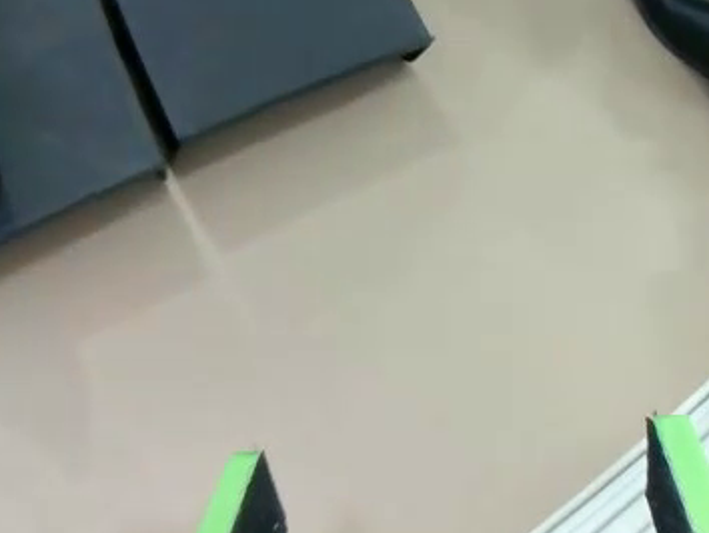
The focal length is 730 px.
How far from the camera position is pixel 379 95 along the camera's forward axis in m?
0.593

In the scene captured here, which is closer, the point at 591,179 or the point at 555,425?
the point at 555,425

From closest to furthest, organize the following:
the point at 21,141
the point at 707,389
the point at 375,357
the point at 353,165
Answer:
the point at 21,141
the point at 375,357
the point at 353,165
the point at 707,389

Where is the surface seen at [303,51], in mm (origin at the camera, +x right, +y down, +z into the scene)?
(-40, -156, 516)

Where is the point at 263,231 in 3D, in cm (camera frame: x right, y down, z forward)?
(-6.8, -2.6, 53.5)

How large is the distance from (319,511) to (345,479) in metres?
0.029

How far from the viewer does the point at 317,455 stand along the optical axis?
0.486 metres

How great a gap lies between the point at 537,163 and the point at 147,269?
1.071ft

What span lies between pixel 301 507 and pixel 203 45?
326 millimetres

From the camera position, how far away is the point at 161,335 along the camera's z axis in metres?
0.498

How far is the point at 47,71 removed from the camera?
0.458 metres

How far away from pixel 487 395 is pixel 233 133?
278mm

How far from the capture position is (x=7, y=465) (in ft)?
1.471

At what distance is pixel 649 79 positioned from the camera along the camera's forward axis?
0.652 metres

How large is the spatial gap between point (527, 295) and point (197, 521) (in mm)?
297

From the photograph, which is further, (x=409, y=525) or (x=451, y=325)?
(x=451, y=325)

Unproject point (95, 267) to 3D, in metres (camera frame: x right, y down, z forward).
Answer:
(-0.188, 0.001, 0.506)

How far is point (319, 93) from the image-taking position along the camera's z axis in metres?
0.584

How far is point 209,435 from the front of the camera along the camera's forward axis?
48.0 cm

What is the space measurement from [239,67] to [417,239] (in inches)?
7.30

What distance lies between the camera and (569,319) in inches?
21.69

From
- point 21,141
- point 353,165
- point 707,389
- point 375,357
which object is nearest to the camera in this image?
point 21,141
